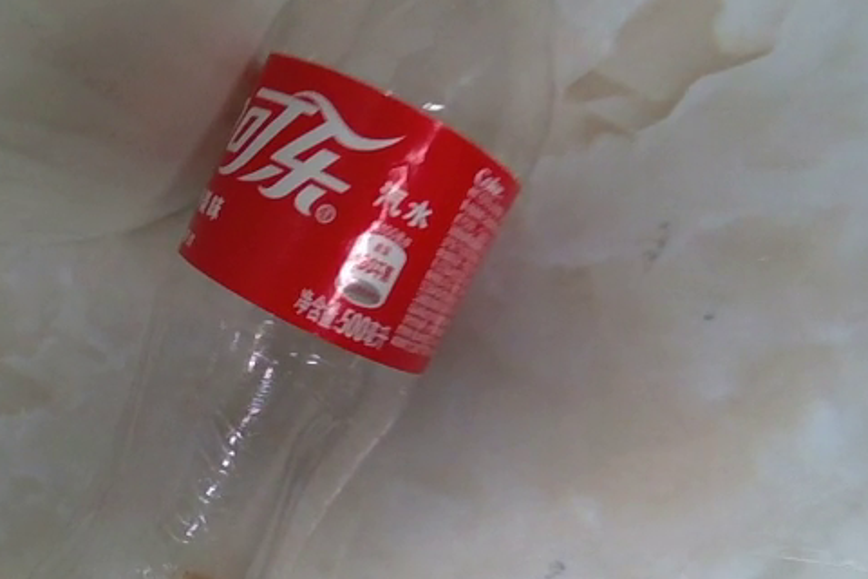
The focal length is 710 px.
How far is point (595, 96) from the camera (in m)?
0.17
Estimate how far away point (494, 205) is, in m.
0.14
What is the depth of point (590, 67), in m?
0.17
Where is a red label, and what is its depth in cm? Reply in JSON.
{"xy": [349, 216], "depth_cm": 13.0}
